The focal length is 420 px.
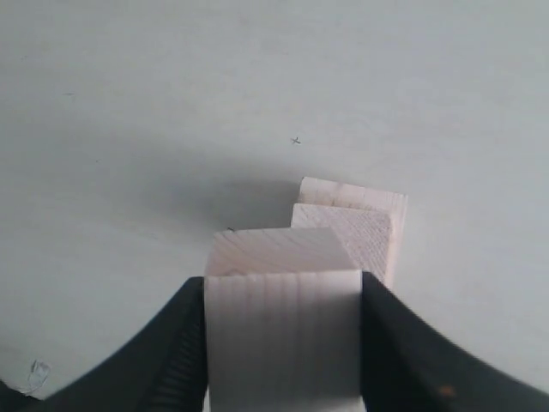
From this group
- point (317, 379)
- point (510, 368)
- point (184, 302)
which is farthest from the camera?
point (510, 368)

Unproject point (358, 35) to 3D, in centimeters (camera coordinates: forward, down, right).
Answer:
(40.3, -14.6, 8.1)

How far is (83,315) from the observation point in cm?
43.6

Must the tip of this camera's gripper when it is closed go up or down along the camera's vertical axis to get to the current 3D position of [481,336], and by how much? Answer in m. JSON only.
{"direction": "down", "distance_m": 0.091}

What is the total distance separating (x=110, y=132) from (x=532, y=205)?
0.407 metres

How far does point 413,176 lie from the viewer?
0.384 m

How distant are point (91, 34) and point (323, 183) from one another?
316mm

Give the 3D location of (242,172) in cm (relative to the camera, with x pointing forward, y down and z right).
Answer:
(41.5, -1.7, -3.0)

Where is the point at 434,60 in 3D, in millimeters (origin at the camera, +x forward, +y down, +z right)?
(388, -117, 147)

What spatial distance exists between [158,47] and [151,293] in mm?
253

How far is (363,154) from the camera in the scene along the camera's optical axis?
39.4cm

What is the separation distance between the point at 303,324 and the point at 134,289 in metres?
0.376

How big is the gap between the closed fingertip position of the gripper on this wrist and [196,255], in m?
0.309

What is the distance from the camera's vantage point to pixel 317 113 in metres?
0.405

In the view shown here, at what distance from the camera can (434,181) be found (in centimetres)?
38.0

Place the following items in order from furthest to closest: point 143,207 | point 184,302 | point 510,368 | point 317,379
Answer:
point 143,207
point 510,368
point 184,302
point 317,379

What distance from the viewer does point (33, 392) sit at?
17.31 inches

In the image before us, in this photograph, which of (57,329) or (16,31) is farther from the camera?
(16,31)

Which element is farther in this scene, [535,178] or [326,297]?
[535,178]

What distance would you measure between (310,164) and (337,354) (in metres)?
0.331

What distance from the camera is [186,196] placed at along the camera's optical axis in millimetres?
424

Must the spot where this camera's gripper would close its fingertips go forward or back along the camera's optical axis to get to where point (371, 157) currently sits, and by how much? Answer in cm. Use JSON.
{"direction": "forward", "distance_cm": 27.2}

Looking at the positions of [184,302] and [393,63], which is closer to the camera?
[184,302]

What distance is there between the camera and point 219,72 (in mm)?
428

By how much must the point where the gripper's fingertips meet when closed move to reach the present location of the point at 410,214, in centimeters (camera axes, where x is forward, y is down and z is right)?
(26.2, -1.2, 12.2)

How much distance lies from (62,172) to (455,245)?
39.8 cm

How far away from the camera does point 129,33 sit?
449mm
